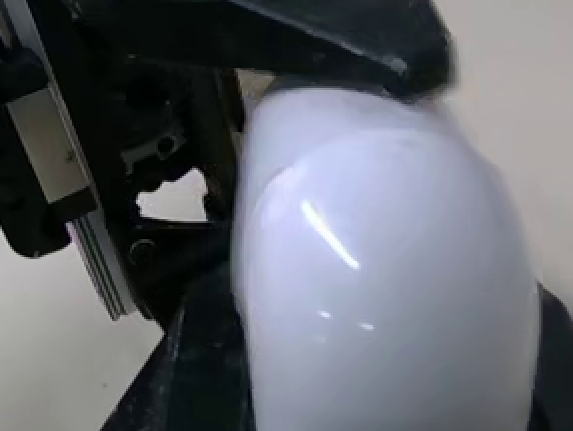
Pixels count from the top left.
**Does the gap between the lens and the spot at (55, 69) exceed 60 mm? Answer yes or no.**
yes

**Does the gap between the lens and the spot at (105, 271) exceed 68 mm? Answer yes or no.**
yes

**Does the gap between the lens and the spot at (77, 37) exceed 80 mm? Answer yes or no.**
yes

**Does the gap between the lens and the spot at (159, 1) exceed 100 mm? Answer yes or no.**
no

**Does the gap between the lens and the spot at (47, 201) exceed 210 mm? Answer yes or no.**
no

